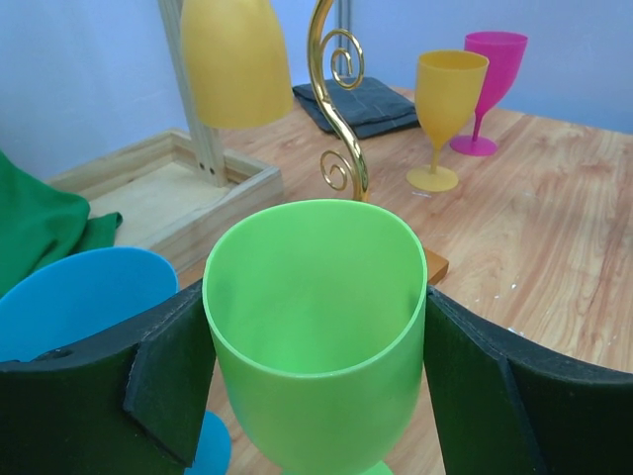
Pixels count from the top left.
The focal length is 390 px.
**Question:** If a spotlight crossed the photo starting at the left edge, would it light the green garment at (46, 227) after or before lighting the centre?
A. before
B. after
**Answer:** A

**Question:** If a curtain were drawn across the photo starting from the right edge, would the wooden post at (208, 145) be hidden before the centre is?
A. no
B. yes
**Answer:** A

